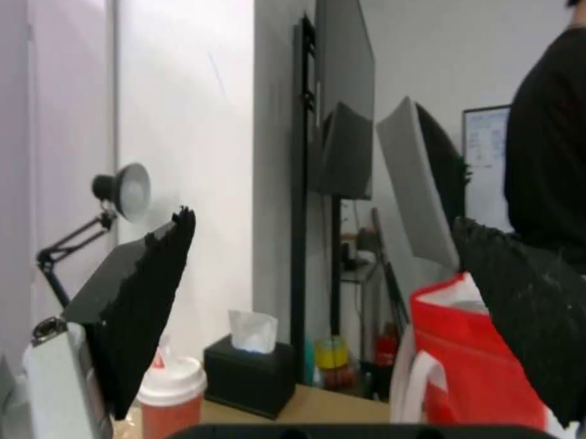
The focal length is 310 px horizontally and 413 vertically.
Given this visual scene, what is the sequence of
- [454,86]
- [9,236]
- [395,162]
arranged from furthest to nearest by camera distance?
[454,86], [395,162], [9,236]

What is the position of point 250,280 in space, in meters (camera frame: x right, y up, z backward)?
(-0.121, -0.132, -0.889)

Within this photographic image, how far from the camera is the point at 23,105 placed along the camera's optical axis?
1.152m

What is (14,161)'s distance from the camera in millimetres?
1127

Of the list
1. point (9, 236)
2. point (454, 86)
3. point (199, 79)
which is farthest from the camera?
point (454, 86)

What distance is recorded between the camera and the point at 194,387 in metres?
0.420

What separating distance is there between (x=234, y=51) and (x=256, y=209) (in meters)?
0.346

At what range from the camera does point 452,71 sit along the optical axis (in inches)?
99.92

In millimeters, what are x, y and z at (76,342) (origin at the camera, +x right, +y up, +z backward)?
(-49, -21, -70)

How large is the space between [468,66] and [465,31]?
219mm

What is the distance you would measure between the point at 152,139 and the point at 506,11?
2726 mm

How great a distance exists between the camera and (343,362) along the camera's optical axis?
1.032 m

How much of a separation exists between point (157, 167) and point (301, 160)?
18.67 inches

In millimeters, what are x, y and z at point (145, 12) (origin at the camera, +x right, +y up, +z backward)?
(-485, 510, -1016)

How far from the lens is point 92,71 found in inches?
42.23

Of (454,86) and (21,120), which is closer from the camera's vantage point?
(21,120)

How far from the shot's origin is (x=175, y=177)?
38.95 inches

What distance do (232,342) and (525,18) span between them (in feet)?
9.257

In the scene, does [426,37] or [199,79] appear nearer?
[199,79]

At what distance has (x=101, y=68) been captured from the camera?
1.056 m

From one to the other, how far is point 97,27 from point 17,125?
1.368 ft

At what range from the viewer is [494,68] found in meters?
2.407

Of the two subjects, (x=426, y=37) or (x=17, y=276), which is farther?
(x=426, y=37)
